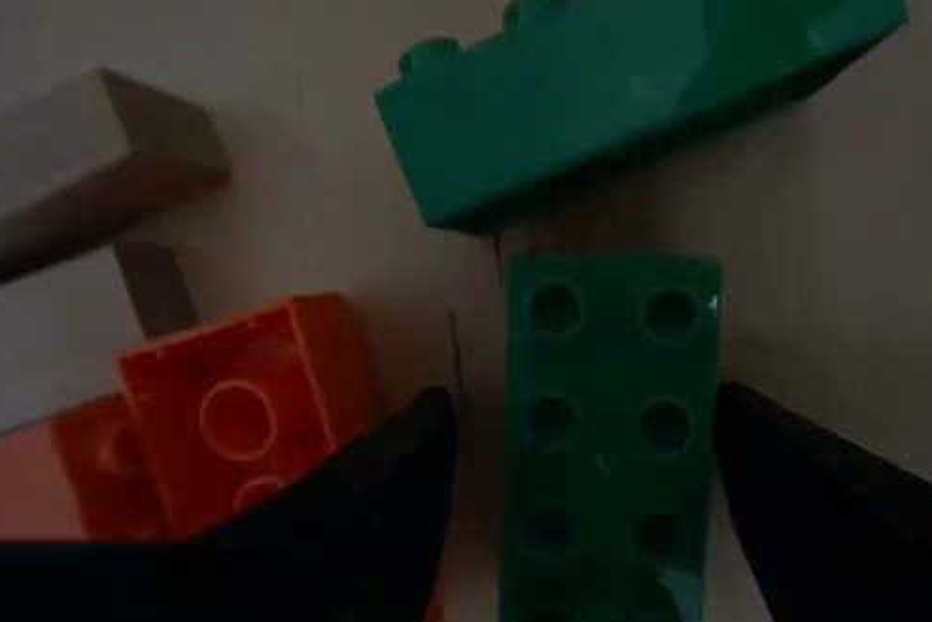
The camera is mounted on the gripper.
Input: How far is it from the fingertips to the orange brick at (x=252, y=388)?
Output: approx. 5.7 cm
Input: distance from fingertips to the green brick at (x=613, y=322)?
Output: approx. 3.0 cm
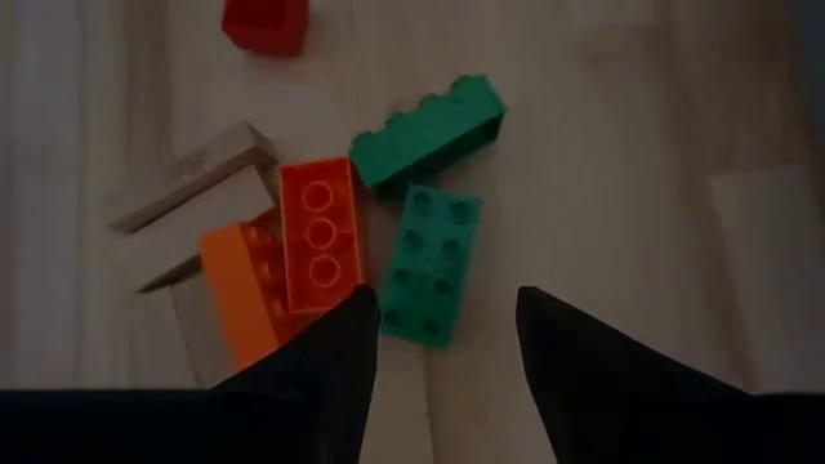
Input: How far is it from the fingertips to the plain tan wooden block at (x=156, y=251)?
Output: approx. 14.8 cm
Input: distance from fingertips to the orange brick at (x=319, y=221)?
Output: approx. 8.7 cm
